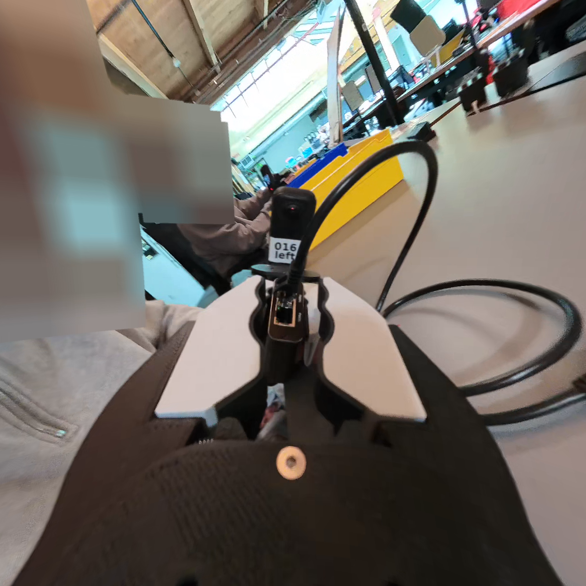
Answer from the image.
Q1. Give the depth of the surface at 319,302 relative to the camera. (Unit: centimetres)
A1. around 12.3 centimetres

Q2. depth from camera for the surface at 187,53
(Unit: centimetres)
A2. around 441.4 centimetres

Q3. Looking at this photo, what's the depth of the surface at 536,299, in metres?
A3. around 0.167 metres

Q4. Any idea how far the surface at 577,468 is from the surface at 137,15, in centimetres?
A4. around 523.4 centimetres

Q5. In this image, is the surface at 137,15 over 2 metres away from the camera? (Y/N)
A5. Y

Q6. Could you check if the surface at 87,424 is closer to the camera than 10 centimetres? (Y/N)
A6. N

